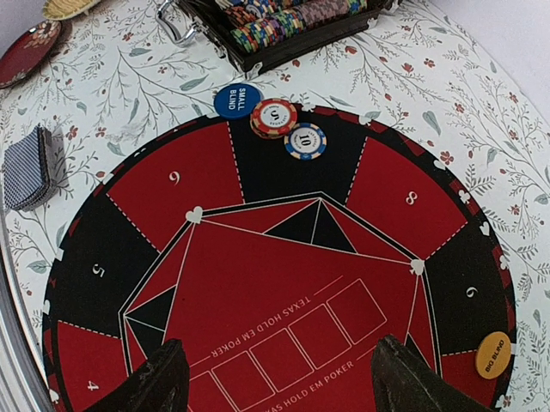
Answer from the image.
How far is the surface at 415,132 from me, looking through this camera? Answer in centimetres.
Close to 28.2cm.
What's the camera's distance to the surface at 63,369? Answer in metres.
About 0.203m from the camera.
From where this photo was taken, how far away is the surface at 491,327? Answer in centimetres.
21.7cm.
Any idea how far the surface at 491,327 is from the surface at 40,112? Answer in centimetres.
That's roughly 59.3cm.
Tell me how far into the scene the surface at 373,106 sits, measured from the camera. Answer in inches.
The surface at 373,106 sits about 11.4in away.
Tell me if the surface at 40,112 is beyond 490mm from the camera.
no
